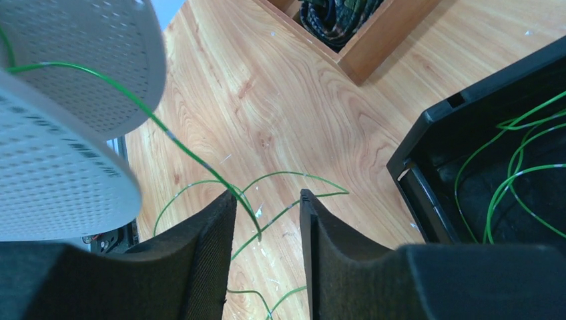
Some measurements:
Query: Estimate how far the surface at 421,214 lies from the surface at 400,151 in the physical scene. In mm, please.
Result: 44
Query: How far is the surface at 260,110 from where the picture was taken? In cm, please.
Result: 35.7
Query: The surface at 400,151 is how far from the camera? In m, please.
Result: 0.191
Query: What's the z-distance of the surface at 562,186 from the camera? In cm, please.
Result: 17.3
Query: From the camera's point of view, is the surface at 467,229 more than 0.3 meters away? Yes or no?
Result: no
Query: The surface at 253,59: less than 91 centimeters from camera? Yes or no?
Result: yes
